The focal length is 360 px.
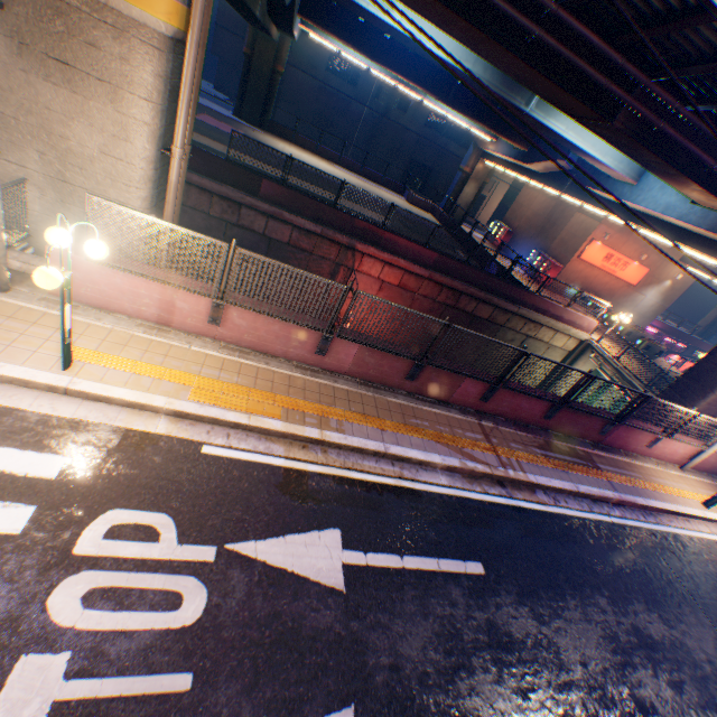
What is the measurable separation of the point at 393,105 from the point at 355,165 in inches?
582

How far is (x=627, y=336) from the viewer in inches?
1020

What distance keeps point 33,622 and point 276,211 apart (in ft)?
50.8

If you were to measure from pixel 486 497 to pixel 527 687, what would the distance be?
10.4 feet

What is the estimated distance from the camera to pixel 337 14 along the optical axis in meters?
21.0

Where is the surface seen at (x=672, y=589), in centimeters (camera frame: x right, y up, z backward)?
(700, -515, -799)

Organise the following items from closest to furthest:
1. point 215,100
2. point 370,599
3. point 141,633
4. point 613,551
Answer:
point 141,633 < point 370,599 < point 613,551 < point 215,100

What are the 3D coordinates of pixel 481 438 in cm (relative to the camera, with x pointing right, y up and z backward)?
(310, -203, -907)

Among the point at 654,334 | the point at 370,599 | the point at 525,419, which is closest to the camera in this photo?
the point at 370,599

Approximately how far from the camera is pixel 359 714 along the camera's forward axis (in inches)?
161

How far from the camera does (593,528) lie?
8.50 metres

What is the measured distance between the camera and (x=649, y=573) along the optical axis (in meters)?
8.09

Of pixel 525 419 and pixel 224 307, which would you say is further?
pixel 525 419

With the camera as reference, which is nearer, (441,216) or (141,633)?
(141,633)

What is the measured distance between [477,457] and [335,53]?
46.1 meters

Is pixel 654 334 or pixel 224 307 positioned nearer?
pixel 224 307

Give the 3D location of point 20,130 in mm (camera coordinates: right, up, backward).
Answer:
(-6017, 4062, -6387)

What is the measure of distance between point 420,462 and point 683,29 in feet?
36.7

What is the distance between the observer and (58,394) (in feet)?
18.1

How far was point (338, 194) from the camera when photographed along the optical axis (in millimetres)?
16250

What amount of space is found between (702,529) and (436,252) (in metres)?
14.6

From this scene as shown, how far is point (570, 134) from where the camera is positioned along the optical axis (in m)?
16.1

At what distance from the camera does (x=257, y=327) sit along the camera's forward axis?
7.62 m
